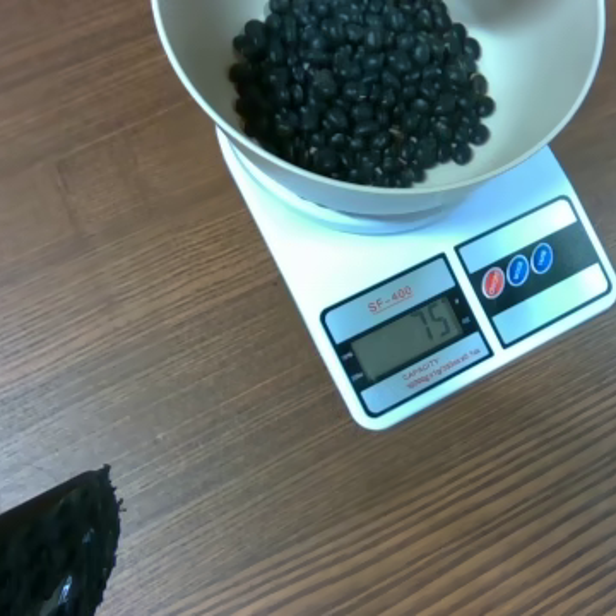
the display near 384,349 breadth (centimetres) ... 2.0
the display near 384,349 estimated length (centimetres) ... 5.1
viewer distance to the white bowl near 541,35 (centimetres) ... 24.2
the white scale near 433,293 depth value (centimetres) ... 26.6
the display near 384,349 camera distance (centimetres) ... 26.0
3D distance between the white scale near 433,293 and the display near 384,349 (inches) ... 1.4
